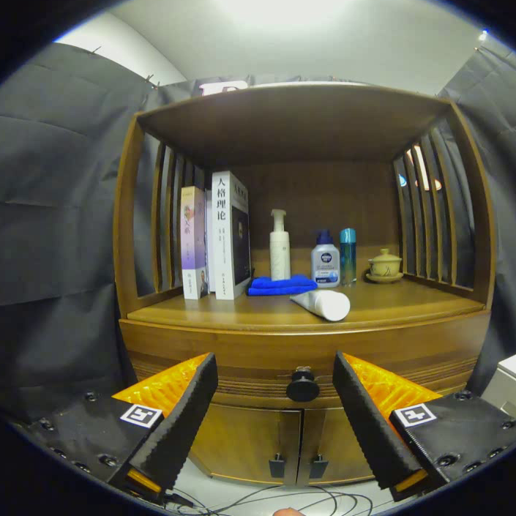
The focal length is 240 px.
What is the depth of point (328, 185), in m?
0.616
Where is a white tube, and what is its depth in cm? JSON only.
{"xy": [323, 304], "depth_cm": 27.8}
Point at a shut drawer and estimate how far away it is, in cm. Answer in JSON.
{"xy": [245, 365], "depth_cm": 26.1}
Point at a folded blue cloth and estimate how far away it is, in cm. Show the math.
Pixel: (279, 285)
Edge pixels: (248, 286), (317, 284)
Size in pixels = √((317 − 248)² + (286 − 284)²) = 69 px
True size ≈ 13.3 cm
Depth = focal length × true size / size in pixels = 240 × 13.3 / 69 = 46.3 cm
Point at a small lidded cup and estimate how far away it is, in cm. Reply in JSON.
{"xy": [383, 266], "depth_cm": 51.3}
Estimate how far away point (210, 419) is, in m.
0.268
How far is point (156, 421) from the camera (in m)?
0.060
